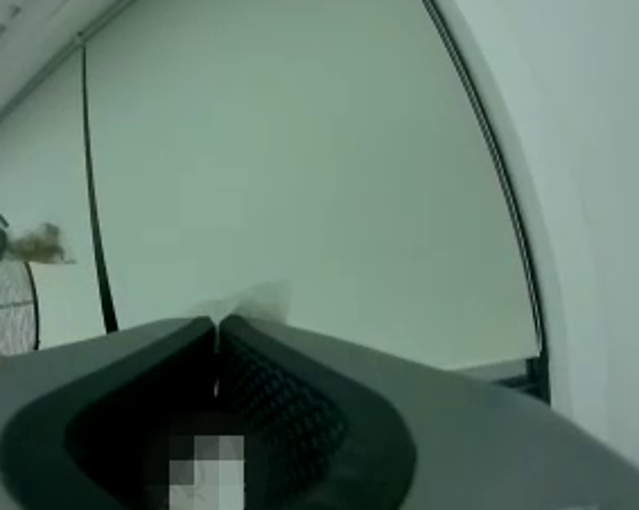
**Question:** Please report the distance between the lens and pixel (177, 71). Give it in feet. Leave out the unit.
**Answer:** 4.0

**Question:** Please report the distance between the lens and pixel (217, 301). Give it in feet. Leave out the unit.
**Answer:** 4.2

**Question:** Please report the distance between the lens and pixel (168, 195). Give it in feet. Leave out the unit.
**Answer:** 4.3

